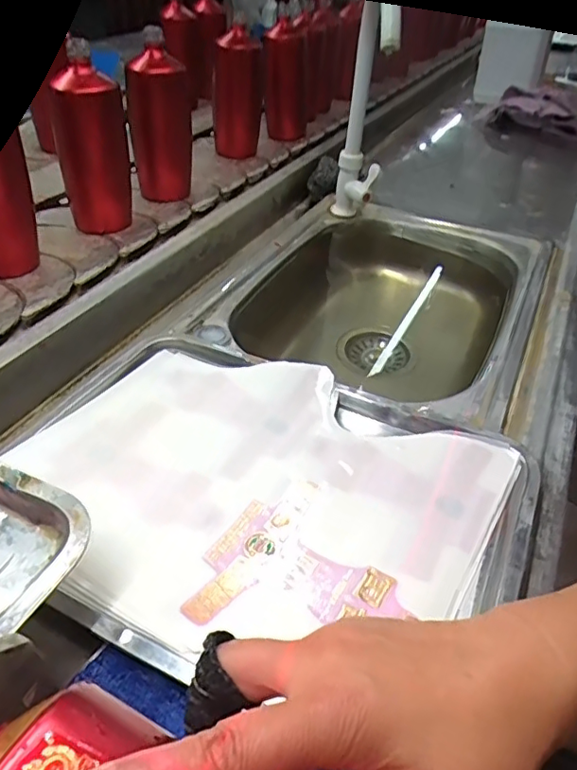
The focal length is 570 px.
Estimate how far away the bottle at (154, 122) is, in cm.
79.0
